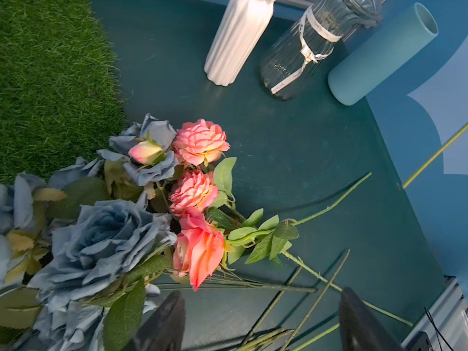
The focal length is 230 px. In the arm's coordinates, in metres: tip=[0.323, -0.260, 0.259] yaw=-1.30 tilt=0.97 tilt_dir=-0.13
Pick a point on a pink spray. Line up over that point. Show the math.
Pink spray: pixel (197, 187)
Going straight down, the gripper lands at: (166, 276)
Gap right in the picture ≈ 0.012 m
Gap up in the picture ≈ 0.088 m
Picture right, in the arm's axes = (cos(yaw), sin(yaw)) = (cos(-1.30), sin(-1.30)) = (0.267, -0.964)
Picture up, in the arm's axes = (-sin(yaw), cos(yaw)) = (0.964, 0.267)
Move = gap right * picture right + gap up * picture up = 0.012 * (0.267, -0.964) + 0.088 * (0.964, 0.267) = (0.088, 0.012) m
Goal = tip + move = (0.323, -0.260) + (0.088, 0.012) = (0.411, -0.248) m
Length of the move = sqrt(0.088^2 + 0.012^2) = 0.089 m
Already lined up (within 0.02 m)? 0.089 >= 0.02, so no
